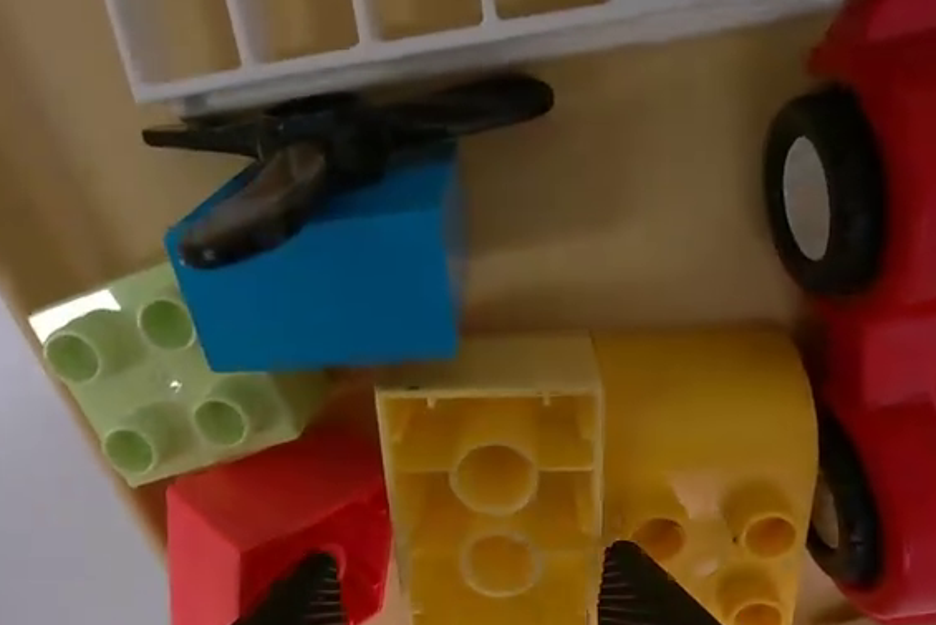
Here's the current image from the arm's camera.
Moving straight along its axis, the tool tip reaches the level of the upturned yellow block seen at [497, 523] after 0.009 m.
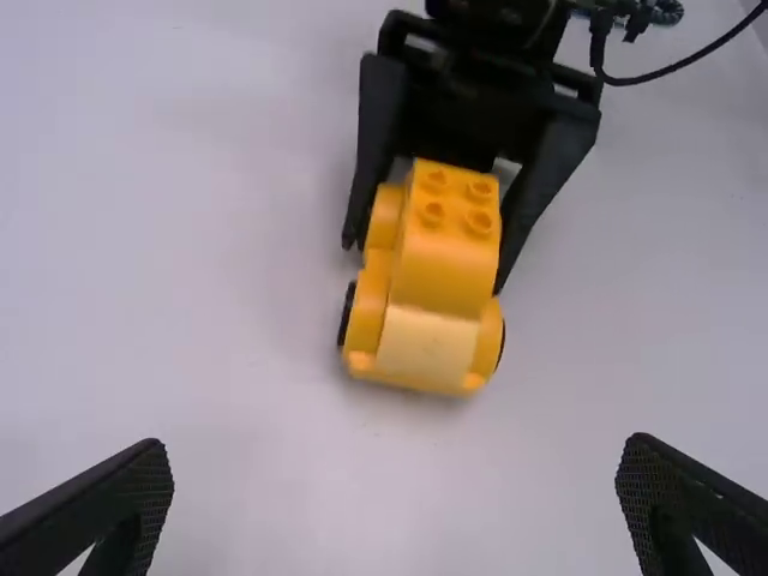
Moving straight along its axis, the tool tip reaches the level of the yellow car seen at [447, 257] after 0.071 m.
